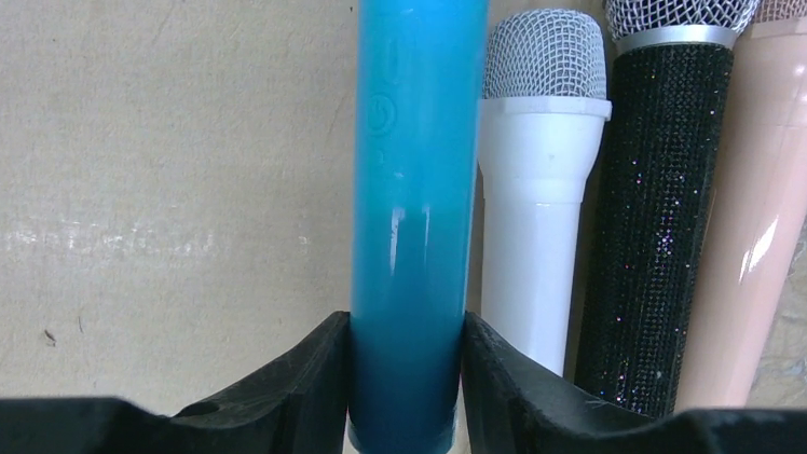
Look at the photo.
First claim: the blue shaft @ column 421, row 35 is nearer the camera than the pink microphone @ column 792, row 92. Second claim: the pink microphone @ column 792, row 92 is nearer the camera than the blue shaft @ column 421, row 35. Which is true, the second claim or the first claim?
the first claim
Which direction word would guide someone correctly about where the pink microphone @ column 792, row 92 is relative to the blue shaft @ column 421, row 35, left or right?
right
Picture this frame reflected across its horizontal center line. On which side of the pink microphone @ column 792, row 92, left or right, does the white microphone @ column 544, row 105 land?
left
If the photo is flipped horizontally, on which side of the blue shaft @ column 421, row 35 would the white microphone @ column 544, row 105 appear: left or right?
left
